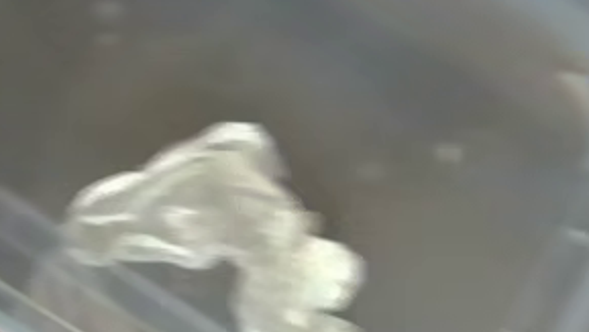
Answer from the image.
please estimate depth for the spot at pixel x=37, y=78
26.0 centimeters

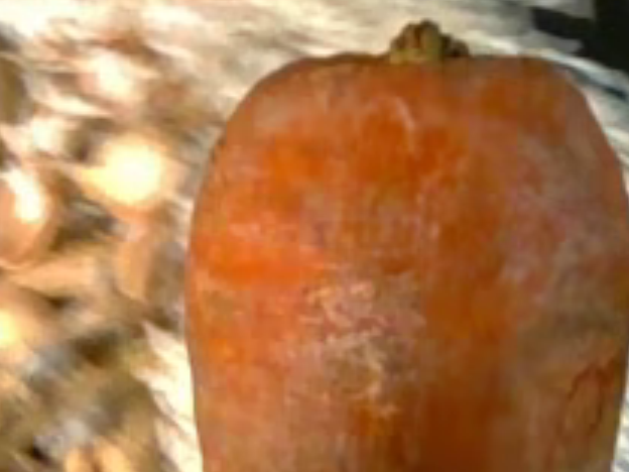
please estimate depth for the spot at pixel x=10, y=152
19.0 centimeters

